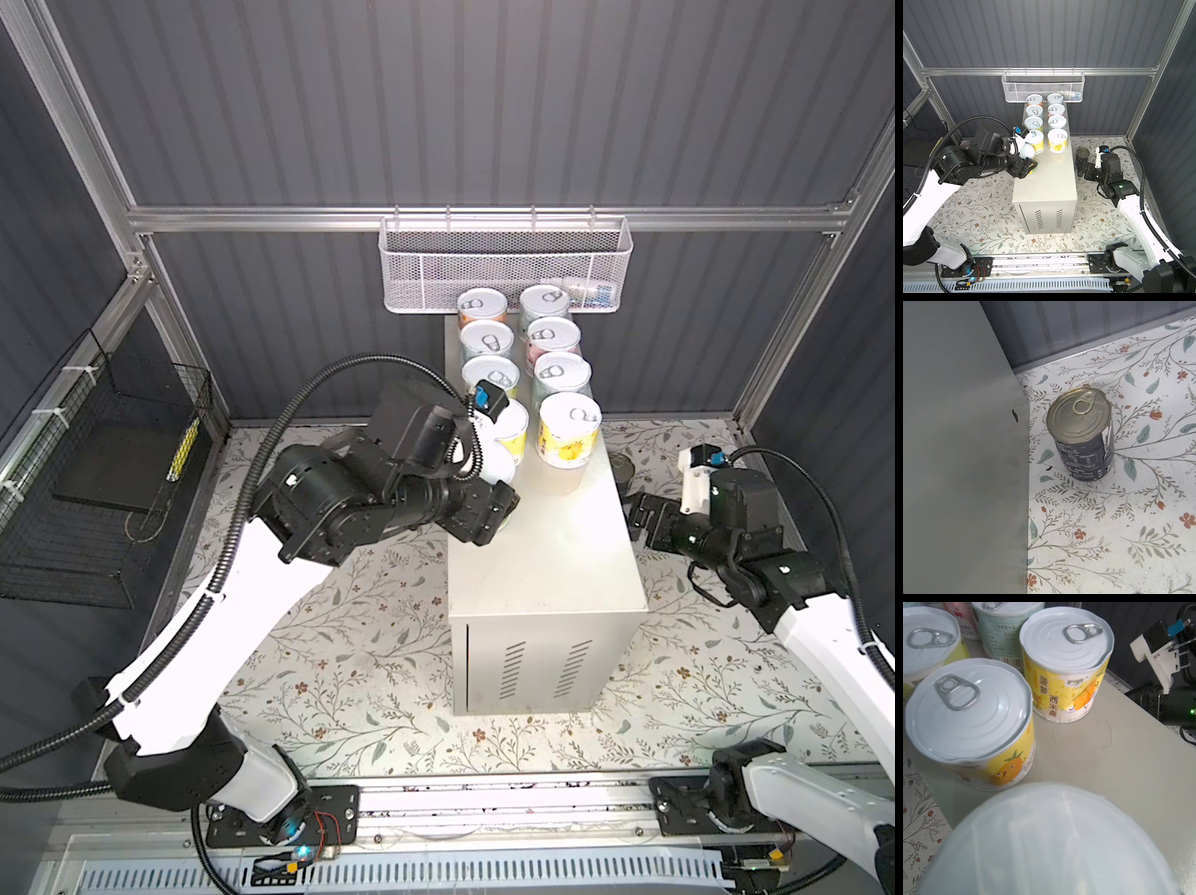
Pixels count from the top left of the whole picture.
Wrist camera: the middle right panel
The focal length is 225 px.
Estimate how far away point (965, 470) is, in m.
0.212
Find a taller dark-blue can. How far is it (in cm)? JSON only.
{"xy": [1084, 435], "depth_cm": 25.1}
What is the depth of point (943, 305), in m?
0.209
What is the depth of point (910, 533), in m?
0.145
